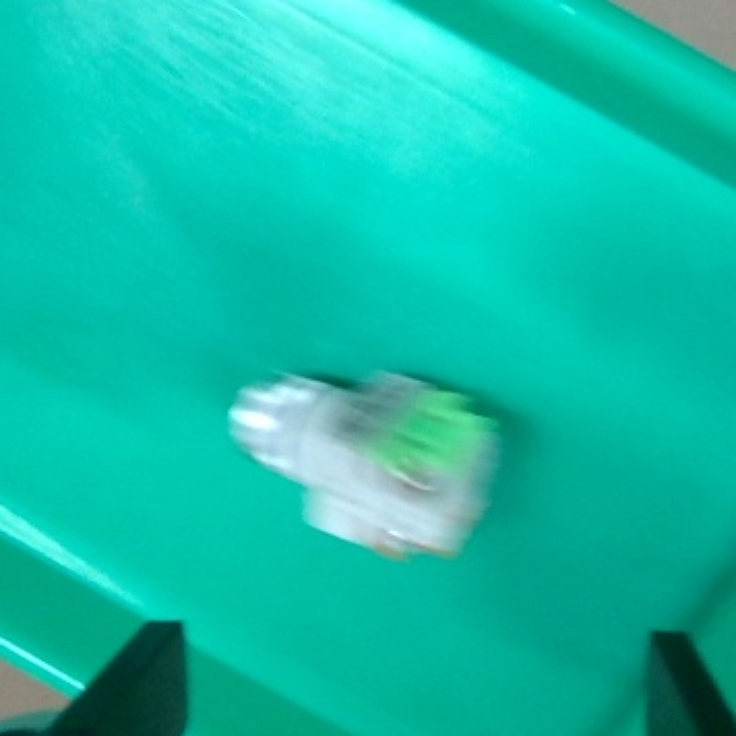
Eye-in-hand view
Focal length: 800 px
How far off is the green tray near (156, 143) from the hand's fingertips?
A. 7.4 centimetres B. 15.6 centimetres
B
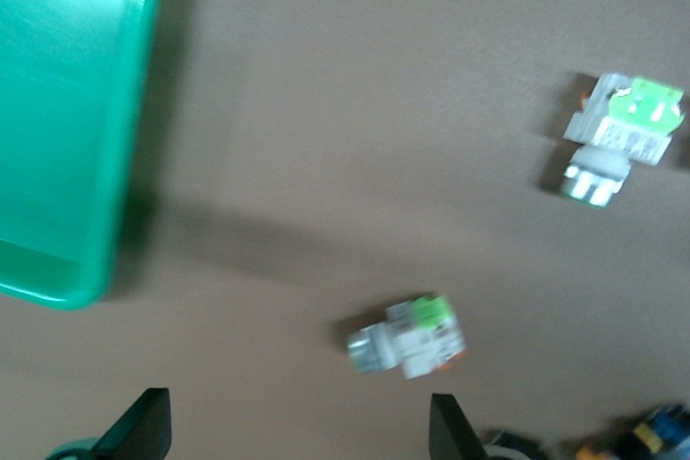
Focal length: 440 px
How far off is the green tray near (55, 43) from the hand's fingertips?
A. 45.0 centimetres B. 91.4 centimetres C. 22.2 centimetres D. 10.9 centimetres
C
